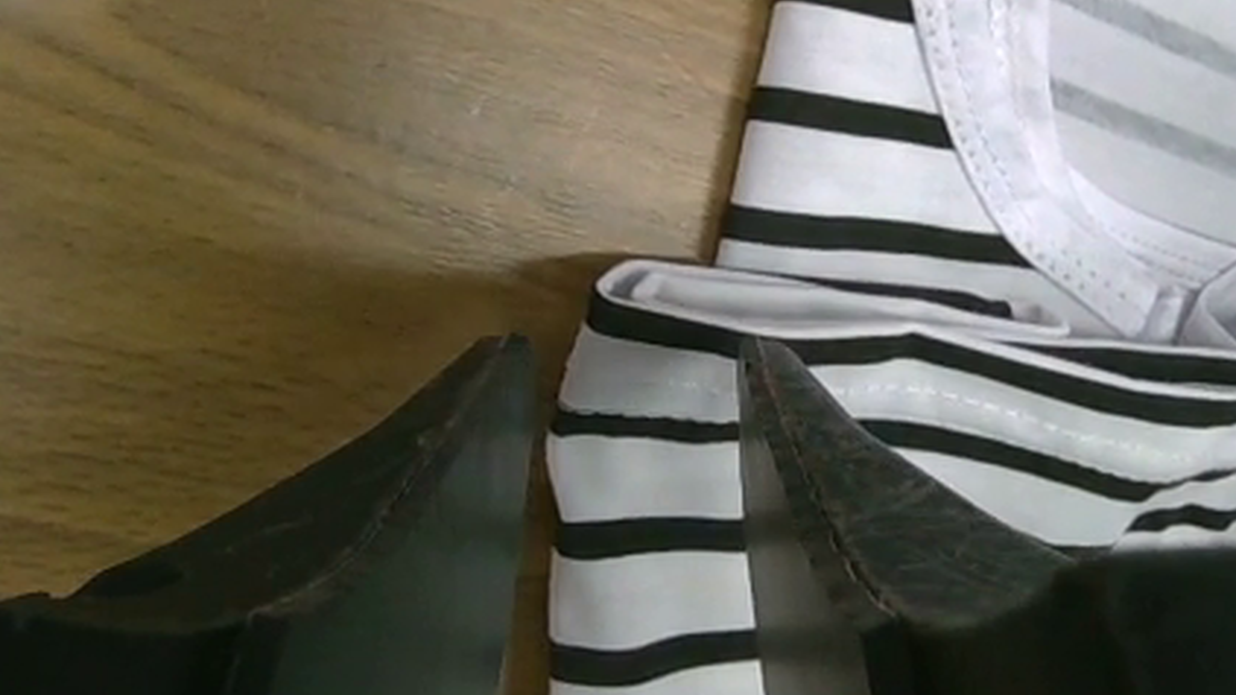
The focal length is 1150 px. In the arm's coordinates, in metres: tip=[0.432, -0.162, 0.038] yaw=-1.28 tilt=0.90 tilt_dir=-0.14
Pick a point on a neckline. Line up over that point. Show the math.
Neckline: pixel (1167, 284)
Spot straight below the gripper: (577, 336)
Error right in the image ~ 0.123 m
Error up in the image ~ -0.001 m
Image right, in the arm's axes = (cos(yaw), sin(yaw)) = (cos(-1.28), sin(-1.28)) = (0.287, -0.958)
Image up, in the arm's axes = (-sin(yaw), cos(yaw)) = (0.958, 0.287)
Move = error right * image right + error up * image up = 0.123 * (0.287, -0.958) + (-0.001) * (0.958, 0.287) = (0.034, -0.118) m
Target = tip + move = (0.432, -0.162) + (0.034, -0.118) = (0.466, -0.280) m
Distance to move = sqrt(0.034**2 + (-0.118)**2) = 0.123 m
Lined up before the move (within 0.02 m)? 0.123 >= 0.02, so no
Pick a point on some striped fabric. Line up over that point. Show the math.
Striped fabric: pixel (1184, 36)
Spot straight below the gripper: (577, 336)
Error right in the image ~ 0.127 m
Error up in the image ~ 0.047 m
Image right, in the arm's axes = (cos(yaw), sin(yaw)) = (cos(-1.28), sin(-1.28)) = (0.287, -0.958)
Image up, in the arm's axes = (-sin(yaw), cos(yaw)) = (0.958, 0.287)
Move = error right * image right + error up * image up = 0.127 * (0.287, -0.958) + 0.047 * (0.958, 0.287) = (0.081, -0.108) m
Target = tip + move = (0.432, -0.162) + (0.081, -0.108) = (0.513, -0.270) m
Distance to move = sqrt(0.081**2 + (-0.108)**2) = 0.135 m
Lined up before the move (within 0.02 m)? 0.135 >= 0.02, so no
